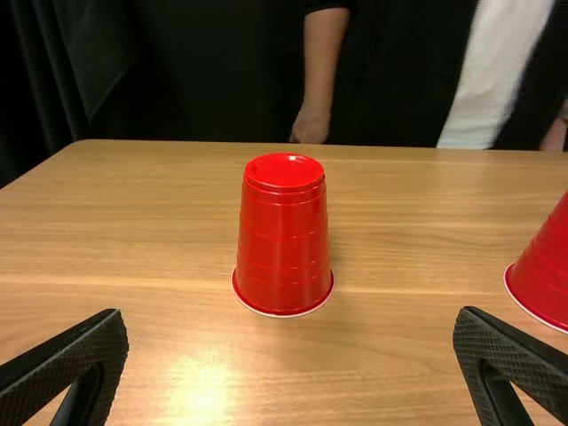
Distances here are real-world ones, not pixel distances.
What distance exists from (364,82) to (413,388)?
1.661 ft

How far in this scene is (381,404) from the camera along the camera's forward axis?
0.227 metres

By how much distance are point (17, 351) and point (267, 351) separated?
187 mm

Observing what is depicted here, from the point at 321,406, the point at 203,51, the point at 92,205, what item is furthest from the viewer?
the point at 203,51

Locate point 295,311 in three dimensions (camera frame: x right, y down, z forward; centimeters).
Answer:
(0.7, 8.4, 28.9)

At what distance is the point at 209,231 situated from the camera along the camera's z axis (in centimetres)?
39.0

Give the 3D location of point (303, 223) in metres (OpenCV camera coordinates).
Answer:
(0.013, 0.009, 0.260)

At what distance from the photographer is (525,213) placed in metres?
0.430

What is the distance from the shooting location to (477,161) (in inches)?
22.23

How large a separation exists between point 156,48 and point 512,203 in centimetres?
61.5

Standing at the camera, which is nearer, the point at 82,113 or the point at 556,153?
the point at 556,153

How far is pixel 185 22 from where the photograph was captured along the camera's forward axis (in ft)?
1.923

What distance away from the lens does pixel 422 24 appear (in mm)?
546

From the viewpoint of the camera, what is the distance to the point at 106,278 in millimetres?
324

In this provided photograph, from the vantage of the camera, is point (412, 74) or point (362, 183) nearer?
point (362, 183)

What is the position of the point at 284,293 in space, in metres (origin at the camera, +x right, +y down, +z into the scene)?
(-0.002, 0.066, 0.281)

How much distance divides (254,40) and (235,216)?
13.74 inches

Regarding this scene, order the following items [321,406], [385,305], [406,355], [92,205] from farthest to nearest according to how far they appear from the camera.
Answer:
[92,205]
[385,305]
[406,355]
[321,406]

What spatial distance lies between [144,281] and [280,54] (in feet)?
1.491

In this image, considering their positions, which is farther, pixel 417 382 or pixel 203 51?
pixel 203 51

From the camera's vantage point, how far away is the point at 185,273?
0.331 metres

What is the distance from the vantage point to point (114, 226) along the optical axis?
1.299ft

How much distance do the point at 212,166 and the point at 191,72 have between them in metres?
0.211
